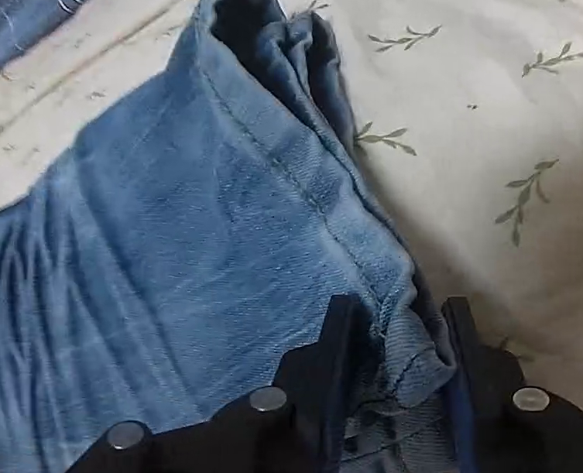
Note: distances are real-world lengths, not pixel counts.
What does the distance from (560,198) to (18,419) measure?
230 millimetres

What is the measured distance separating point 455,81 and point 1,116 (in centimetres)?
39.7

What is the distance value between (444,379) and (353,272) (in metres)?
0.04

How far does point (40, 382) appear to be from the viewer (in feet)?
0.60

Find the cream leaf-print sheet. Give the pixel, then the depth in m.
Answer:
[580, 116], 0.118 m

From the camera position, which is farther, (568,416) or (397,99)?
(397,99)

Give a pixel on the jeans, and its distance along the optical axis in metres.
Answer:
(200,224), 0.163 metres

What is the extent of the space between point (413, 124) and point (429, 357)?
0.07 meters

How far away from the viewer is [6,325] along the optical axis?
0.20 meters

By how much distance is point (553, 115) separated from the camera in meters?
0.12

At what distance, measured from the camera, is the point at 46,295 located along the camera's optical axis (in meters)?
0.20

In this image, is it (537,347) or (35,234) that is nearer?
(537,347)

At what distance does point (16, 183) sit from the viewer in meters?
0.29

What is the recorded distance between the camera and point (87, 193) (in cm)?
20.0

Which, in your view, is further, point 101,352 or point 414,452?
point 101,352

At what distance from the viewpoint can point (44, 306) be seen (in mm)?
197

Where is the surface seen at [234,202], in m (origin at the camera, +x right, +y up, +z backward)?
(-0.019, 0.011, -0.155)

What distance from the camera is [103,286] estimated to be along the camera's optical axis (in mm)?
184

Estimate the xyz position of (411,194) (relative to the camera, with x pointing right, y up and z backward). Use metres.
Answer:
(0.035, 0.012, -0.135)
